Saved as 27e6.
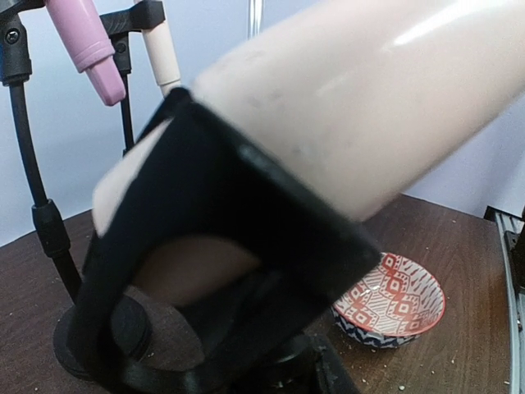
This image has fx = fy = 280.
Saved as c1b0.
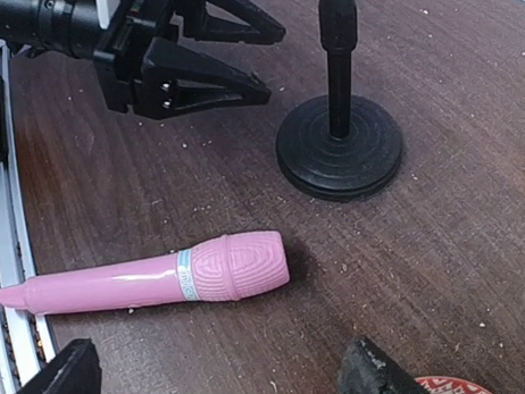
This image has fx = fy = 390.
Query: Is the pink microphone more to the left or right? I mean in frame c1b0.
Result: left
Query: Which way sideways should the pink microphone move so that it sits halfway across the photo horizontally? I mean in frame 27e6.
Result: right
